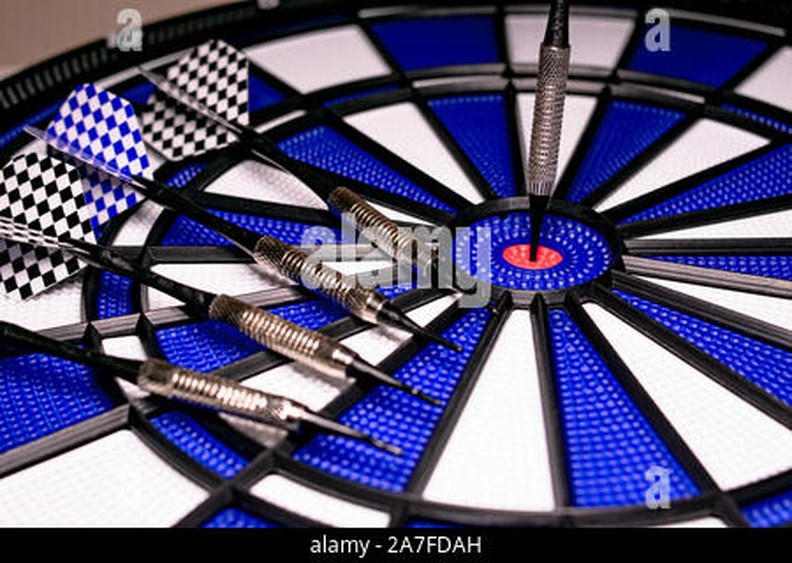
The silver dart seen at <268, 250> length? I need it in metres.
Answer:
0.134 metres.
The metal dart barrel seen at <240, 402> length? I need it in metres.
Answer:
0.066 metres.
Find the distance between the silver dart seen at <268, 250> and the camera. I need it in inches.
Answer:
15.9 inches.
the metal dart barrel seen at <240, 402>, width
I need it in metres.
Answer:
0.006 metres.
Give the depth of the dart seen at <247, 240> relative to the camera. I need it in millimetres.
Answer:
409 millimetres.
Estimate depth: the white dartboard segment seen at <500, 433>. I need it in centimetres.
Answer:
36.7 centimetres.
